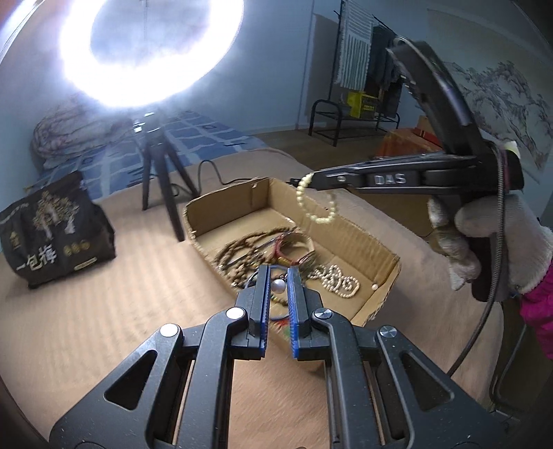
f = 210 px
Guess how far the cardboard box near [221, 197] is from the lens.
approximately 319 mm
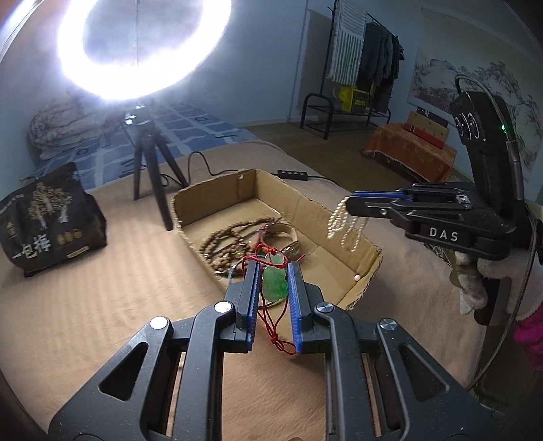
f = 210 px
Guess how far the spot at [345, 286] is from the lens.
approximately 258 mm
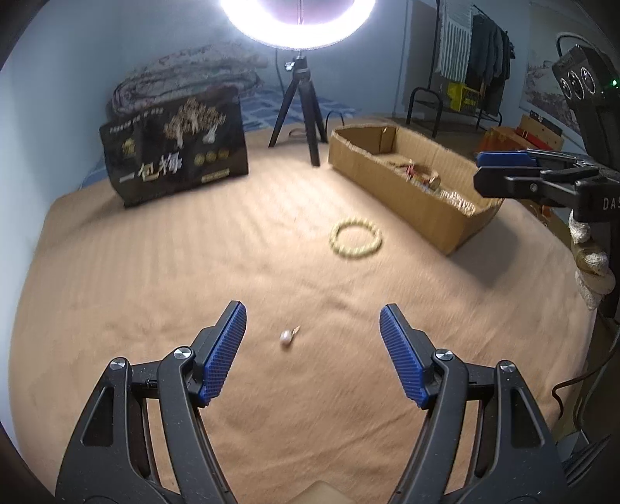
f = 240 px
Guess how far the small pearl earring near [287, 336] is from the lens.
approximately 179 mm
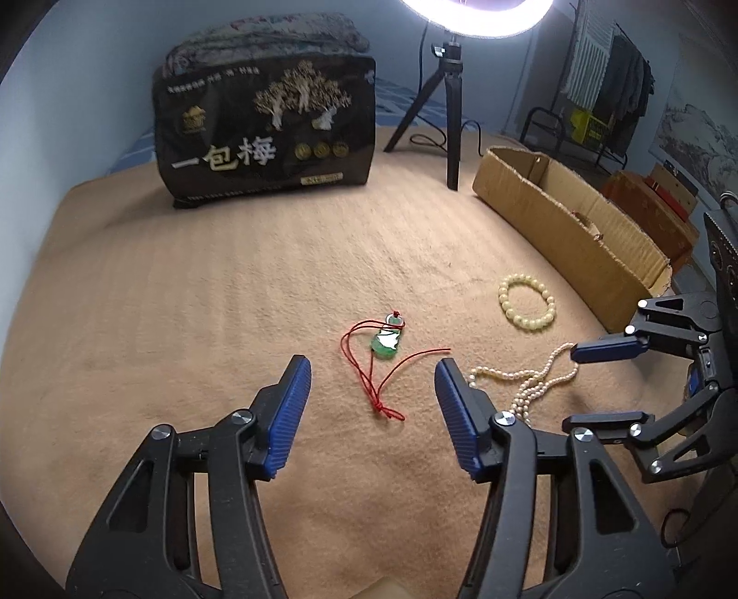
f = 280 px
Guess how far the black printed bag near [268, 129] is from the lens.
approximately 240 mm
